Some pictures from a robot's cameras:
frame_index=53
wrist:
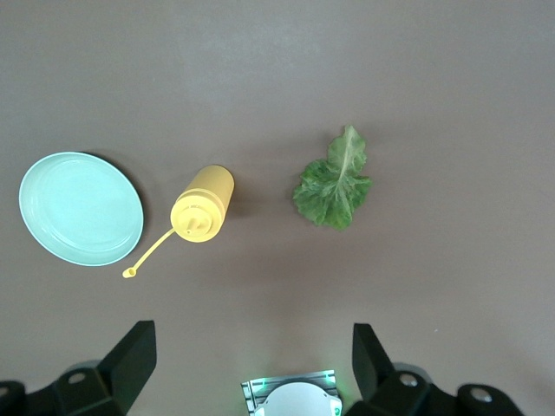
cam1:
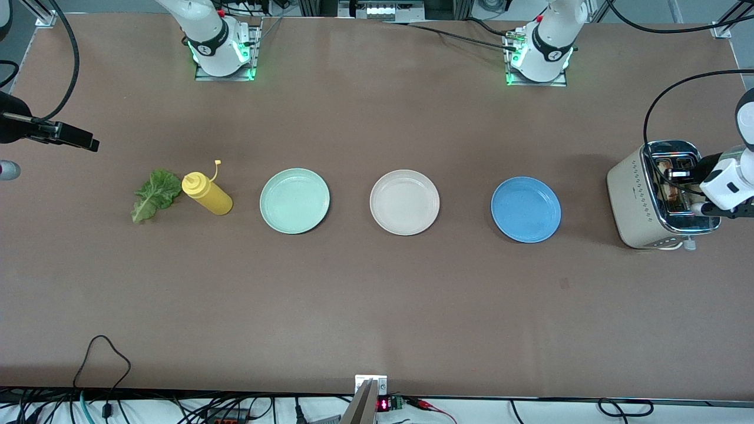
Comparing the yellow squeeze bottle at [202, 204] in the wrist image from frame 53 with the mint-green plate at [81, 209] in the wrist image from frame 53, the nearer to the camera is the yellow squeeze bottle.
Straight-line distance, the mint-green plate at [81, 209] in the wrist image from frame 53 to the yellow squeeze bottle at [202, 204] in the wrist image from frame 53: 29 cm.
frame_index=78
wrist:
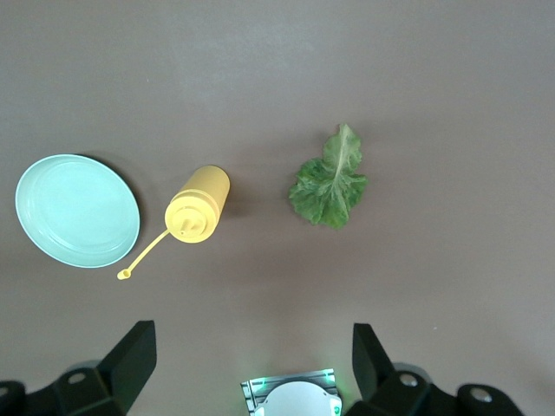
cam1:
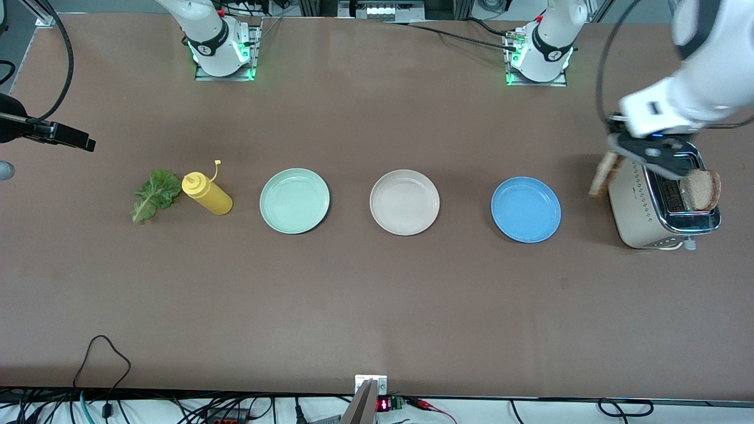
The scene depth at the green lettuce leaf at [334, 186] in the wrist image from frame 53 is 54 cm.
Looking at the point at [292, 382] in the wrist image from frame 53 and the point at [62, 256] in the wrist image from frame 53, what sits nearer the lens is the point at [62, 256] in the wrist image from frame 53.
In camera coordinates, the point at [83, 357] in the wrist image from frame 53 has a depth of 68 cm.
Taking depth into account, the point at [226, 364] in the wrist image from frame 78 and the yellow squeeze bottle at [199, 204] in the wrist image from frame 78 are 44 cm apart.
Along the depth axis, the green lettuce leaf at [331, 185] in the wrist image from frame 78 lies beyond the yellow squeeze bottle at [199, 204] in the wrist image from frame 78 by 14 cm.
